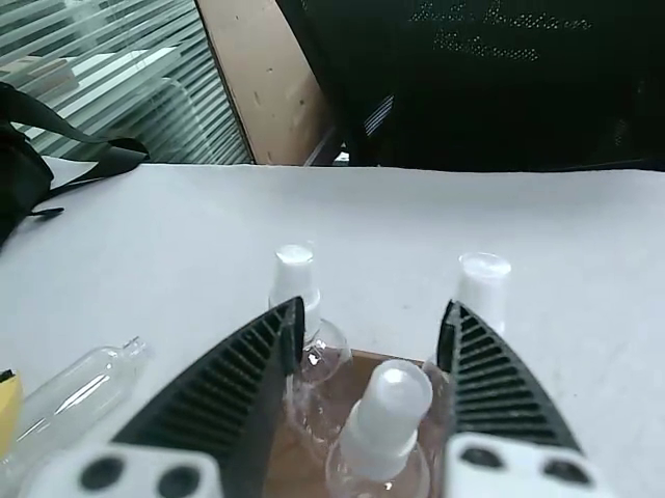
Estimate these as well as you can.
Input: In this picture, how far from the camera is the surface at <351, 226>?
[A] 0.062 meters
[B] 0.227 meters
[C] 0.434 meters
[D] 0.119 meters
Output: C
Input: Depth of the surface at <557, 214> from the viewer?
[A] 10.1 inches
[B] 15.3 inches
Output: B
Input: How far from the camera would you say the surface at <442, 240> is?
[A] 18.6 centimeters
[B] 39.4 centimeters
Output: B
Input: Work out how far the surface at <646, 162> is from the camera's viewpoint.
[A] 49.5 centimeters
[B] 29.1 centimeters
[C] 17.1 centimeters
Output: A
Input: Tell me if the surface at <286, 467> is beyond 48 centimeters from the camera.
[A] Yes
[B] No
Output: B
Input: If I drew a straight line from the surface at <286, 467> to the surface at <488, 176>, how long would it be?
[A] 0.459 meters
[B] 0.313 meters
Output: B
